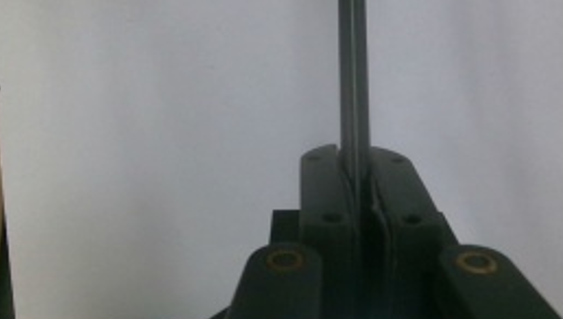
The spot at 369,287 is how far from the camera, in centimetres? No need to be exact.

Somewhere near 9 centimetres.

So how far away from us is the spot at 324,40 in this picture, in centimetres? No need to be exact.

About 17 centimetres from the camera.

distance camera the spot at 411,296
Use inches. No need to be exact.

The camera is 3 inches from the spot at 411,296.

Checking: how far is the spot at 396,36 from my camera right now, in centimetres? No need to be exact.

Estimated at 16 centimetres.

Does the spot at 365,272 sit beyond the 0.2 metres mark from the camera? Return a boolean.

False

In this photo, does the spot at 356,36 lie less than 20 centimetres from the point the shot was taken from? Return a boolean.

True

